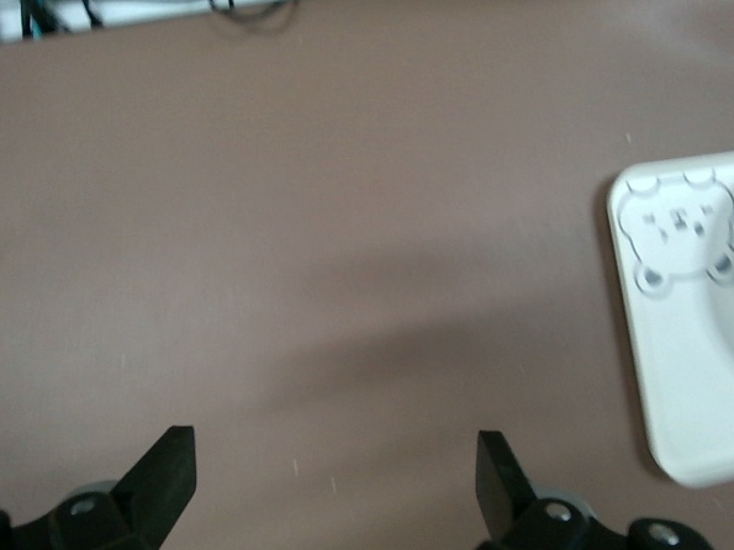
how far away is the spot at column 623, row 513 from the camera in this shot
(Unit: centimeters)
39.1 centimeters
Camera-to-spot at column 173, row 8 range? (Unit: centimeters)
36.8 centimeters
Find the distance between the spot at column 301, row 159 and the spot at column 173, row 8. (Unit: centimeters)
15.3 centimeters
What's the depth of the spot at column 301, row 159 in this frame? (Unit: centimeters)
37.4 centimeters
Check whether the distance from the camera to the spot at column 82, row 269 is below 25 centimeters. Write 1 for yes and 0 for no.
0
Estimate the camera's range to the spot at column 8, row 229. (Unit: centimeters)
34.2 centimeters
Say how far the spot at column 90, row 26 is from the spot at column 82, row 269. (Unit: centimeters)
18.4 centimeters
